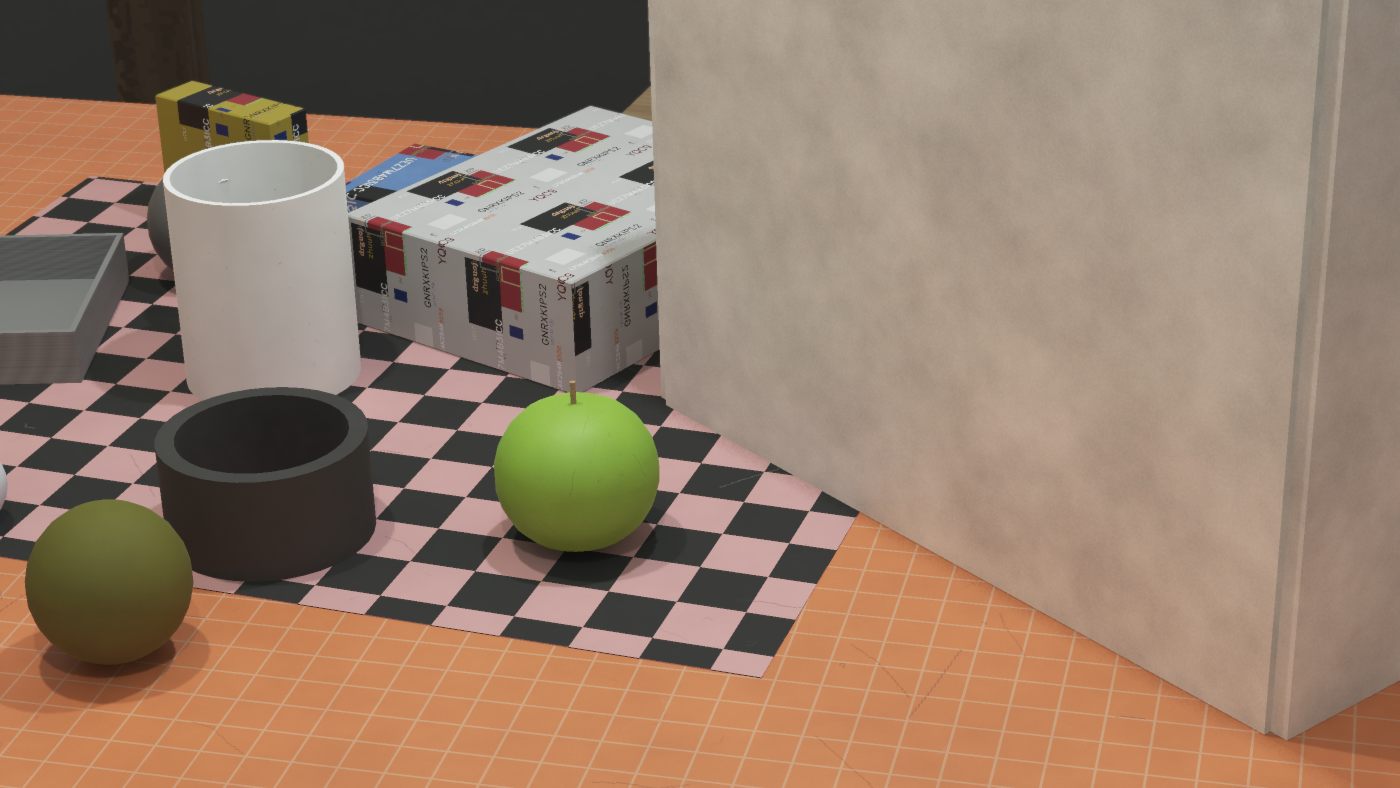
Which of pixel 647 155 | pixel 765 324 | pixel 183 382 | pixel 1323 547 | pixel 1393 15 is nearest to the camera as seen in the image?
pixel 1393 15

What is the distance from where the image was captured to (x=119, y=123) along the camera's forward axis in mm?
1685

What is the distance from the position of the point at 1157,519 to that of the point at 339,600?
346mm

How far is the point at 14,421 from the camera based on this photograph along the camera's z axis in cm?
131.1

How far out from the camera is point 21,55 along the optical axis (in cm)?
409.5

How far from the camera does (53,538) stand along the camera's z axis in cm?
108.1

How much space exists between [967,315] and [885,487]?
0.111m

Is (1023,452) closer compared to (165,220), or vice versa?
(1023,452)

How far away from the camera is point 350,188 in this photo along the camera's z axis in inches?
59.01

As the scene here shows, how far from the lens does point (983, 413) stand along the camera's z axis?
1120mm

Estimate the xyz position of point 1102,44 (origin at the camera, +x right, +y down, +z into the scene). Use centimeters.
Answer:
(14.8, -12.9, 100.2)

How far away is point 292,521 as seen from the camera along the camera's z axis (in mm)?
1157

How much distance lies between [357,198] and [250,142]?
0.499ft

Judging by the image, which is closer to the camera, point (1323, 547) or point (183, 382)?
point (1323, 547)

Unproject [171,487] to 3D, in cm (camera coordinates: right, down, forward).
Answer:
(-22.6, 4.0, 116.4)

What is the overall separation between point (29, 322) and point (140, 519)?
0.355 metres

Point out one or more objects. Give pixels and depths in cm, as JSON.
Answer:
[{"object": "ball", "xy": [109, 582], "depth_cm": 107.0}, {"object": "mug", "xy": [263, 268], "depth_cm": 128.2}]

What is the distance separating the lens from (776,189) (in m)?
1.189
